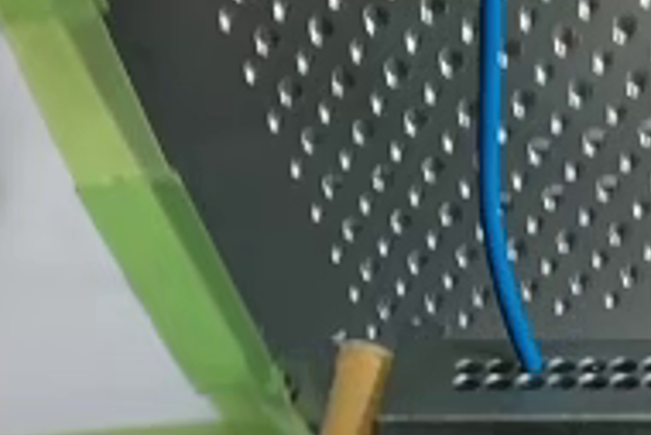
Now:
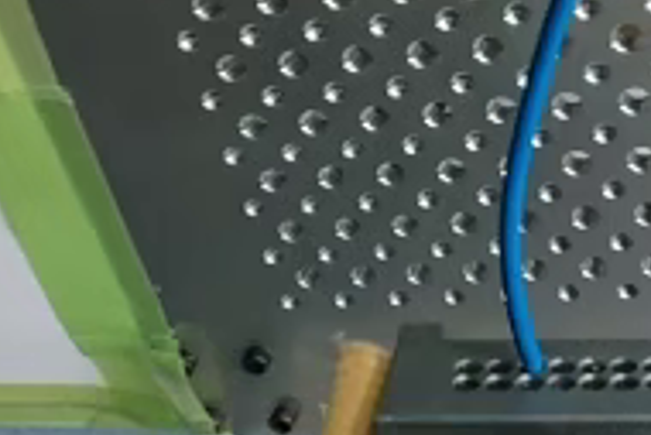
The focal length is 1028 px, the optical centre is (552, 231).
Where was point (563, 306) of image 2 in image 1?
[604, 311]
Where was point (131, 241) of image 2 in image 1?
[237, 292]
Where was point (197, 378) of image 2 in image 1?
[300, 403]
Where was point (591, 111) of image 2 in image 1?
[614, 144]
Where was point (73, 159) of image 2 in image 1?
[184, 227]
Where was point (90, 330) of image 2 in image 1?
[206, 372]
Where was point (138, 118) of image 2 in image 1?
[237, 188]
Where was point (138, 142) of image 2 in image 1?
[238, 208]
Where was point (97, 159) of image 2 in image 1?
[204, 225]
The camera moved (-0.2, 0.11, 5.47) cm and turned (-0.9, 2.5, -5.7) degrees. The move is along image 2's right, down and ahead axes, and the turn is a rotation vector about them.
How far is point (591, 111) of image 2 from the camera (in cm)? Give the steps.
Same point in image 1: (614, 144)
Lens distortion: small
With the camera's turn undone = (614, 144) rotated by (0.9, -2.5, 5.7) degrees = (578, 132)
Parallax in y = 132 − 111 = 21 px
Pixels from centre = 132 − 231 = -99 px
Depth = (focal length × move down − pixels from centre × move ahead) / parallax = (1028 × 0.11 − (-99) × 5.47) / 21 = (113.08 − (-541.53)) / 21 = 654.61 / 21 = 31.2 cm
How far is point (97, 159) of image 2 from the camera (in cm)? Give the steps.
Same point in image 1: (204, 225)
Lens distortion: small
With the camera's turn undone = (204, 225) rotated by (0.9, -2.5, 5.7) degrees = (156, 171)
Parallax in x = 156 − 97 = 59 px
Pixels from centre = 156 − 552 = -396 px
Depth = (focal length × move right − pixels from centre × move ahead) / parallax = (1028 × (-0.2) − (-396) × 5.47) / 59 = (-205.6 − (-2166.12)) / 59 = 1960.52 / 59 = 33.2 cm
